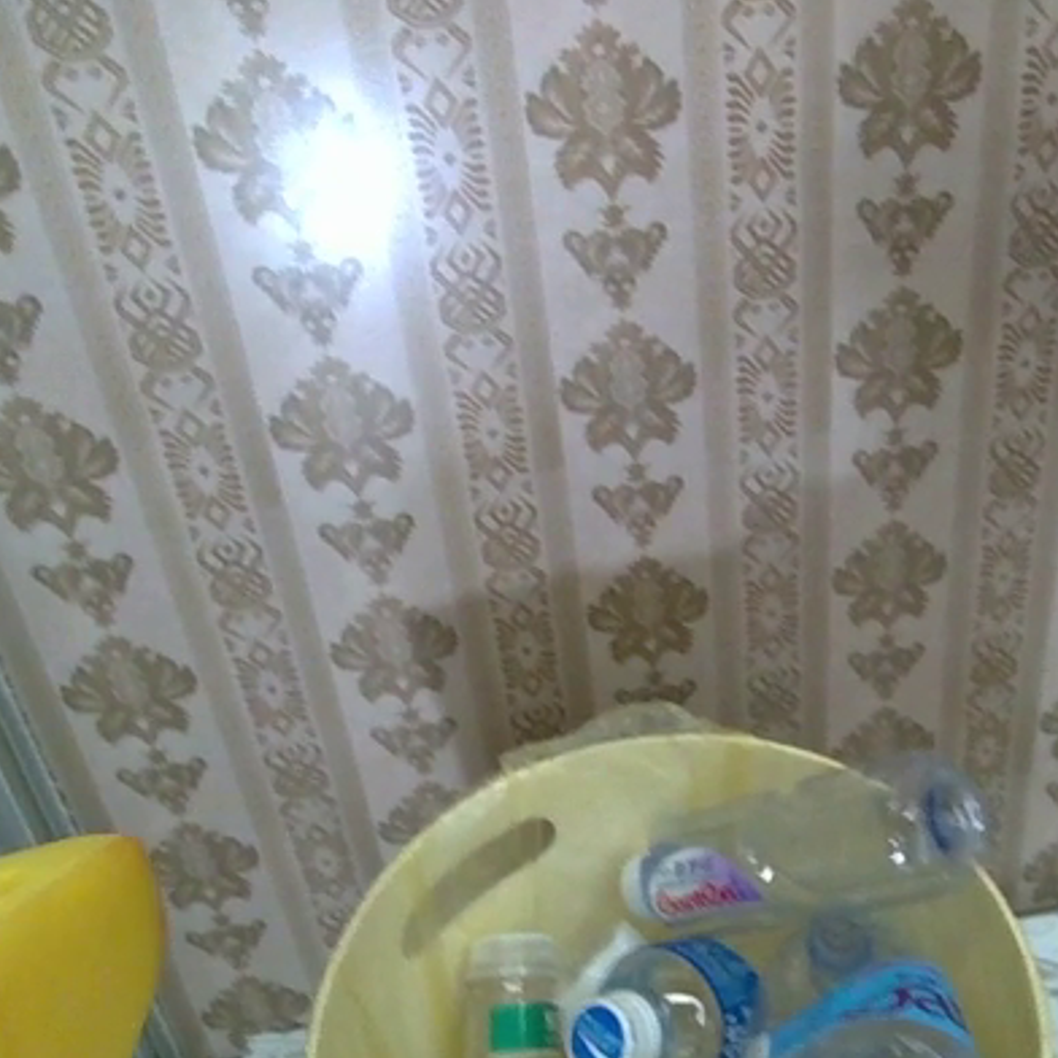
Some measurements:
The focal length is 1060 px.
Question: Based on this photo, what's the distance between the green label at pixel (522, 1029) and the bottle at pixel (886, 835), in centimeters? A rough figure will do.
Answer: 18 cm.

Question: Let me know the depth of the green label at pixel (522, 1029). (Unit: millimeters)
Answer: 446 mm.

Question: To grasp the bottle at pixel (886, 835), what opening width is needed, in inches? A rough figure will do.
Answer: 2 in.

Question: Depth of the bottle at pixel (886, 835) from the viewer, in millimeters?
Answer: 394 mm.

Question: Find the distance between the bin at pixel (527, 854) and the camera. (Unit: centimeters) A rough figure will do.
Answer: 50 cm.

